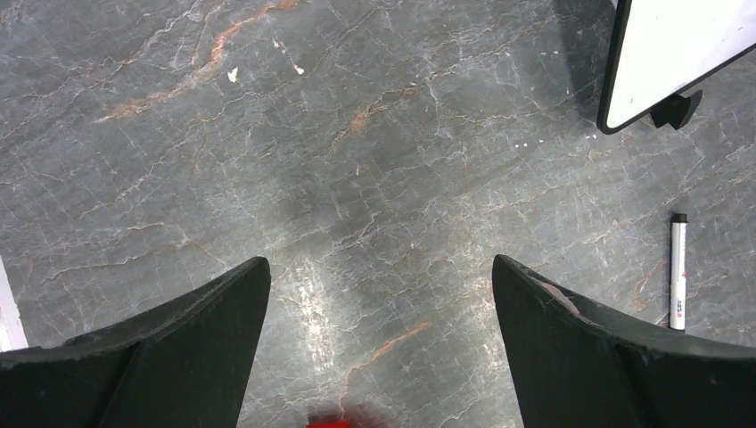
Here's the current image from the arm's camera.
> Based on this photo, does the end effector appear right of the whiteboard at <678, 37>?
no
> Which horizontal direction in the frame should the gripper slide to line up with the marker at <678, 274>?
right
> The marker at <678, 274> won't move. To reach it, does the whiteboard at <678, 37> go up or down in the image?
down
